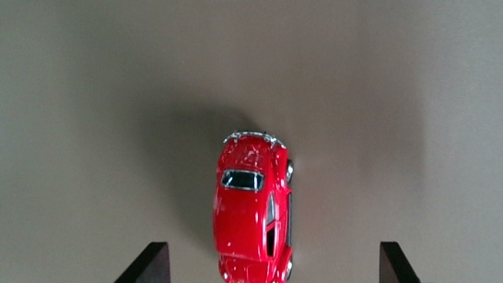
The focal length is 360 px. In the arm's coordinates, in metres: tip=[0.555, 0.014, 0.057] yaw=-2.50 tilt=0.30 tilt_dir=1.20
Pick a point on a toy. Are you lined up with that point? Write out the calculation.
Toy: pixel (254, 165)
Spot straight below the gripper: (307, 187)
Gap right in the picture ≈ -0.024 m
Gap up in the picture ≈ 0.023 m
Picture right, in the arm's axes = (cos(yaw), sin(yaw)) = (cos(-2.50), sin(-2.50)) = (-0.801, -0.598)
Picture up, in the arm's axes = (-sin(yaw), cos(yaw)) = (0.598, -0.801)
Move = gap right × picture right + gap up × picture up = -0.024 × (-0.801, -0.598) + 0.023 × (0.598, -0.801) = (0.033, -0.004) m
Goal = tip + move = (0.555, 0.014) + (0.033, -0.004) = (0.588, 0.010) m
Length of the move = √(0.033² + (-0.004)²) = 0.033 m
Lined up (within 0.02 m)? 0.033 ≥ 0.02, so no
